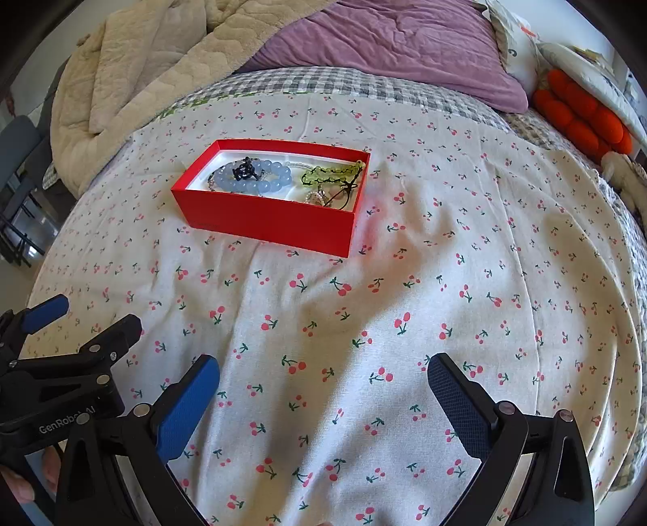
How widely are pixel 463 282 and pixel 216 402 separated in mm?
228

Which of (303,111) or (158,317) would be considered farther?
(303,111)

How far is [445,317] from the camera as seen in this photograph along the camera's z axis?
0.617ft

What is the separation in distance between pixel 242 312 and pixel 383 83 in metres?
0.488

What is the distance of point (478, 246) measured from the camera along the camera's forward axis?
21.7cm

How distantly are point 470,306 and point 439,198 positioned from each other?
0.130 m

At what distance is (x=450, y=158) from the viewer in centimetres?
27.4

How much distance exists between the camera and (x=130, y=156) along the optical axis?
0.352 m

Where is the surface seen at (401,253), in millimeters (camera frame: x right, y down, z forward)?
(68, -27, 213)

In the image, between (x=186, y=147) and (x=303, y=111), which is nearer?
(x=186, y=147)

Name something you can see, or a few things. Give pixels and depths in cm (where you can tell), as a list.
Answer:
- cherry-print bedsheet (445,283): 19.0 cm
- green bead string (330,172)
- red box (267,221): 20.4 cm
- beige quilted blanket (142,77)
- purple duvet (396,45)
- pale blue bead bracelet (265,186)

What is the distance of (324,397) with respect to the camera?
15.1cm

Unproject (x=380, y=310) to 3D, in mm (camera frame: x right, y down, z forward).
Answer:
(40, 19, 175)

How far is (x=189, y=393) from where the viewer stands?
0.078 metres

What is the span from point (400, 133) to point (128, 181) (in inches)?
17.72

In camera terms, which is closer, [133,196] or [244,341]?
[244,341]

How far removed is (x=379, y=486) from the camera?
4.98 inches

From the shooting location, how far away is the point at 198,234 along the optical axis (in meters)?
0.236
